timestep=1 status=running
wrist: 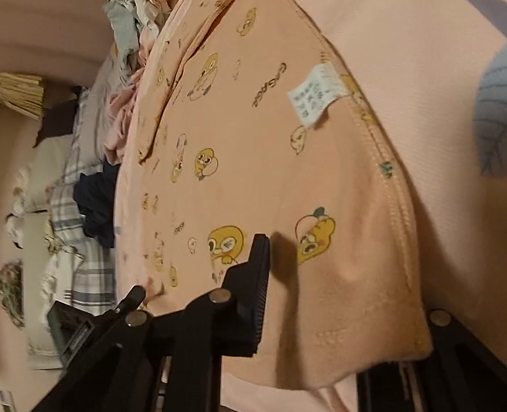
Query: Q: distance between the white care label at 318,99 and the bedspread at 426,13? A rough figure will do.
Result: 2 inches.
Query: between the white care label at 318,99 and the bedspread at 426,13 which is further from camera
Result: The white care label.
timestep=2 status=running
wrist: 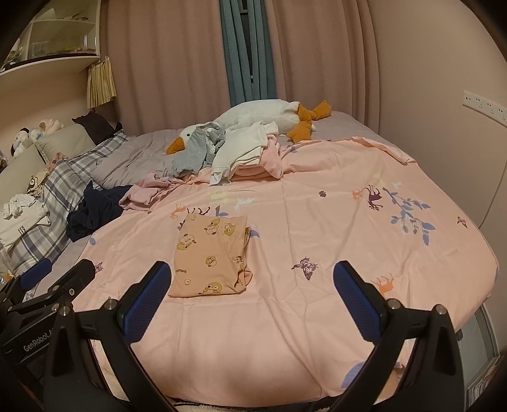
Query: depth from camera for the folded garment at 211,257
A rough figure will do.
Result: 16 inches.
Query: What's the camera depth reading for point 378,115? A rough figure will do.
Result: 51 inches.
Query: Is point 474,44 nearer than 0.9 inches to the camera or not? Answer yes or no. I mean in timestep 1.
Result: No.
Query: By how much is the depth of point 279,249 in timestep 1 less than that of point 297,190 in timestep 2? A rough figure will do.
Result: 20 inches.
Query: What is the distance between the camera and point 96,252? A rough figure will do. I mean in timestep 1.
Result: 33 inches.
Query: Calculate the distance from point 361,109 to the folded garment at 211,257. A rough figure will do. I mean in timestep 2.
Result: 64 inches.
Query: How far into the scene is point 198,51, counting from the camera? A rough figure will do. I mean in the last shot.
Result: 42 inches.
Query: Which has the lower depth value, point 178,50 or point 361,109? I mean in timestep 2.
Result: Point 178,50.
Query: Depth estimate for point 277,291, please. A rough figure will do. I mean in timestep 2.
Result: 14 inches.
